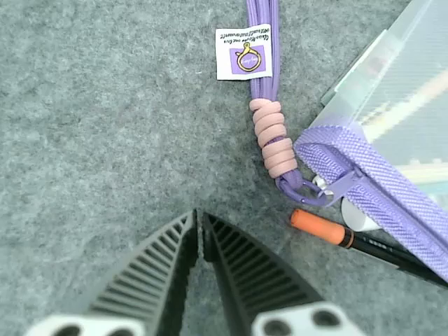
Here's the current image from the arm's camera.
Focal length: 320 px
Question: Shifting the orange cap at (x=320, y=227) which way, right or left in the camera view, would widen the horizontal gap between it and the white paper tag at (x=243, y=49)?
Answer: right

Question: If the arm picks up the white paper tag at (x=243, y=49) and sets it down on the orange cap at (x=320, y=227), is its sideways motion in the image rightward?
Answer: yes

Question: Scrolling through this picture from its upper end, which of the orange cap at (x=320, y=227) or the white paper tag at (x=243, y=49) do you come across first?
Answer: the white paper tag

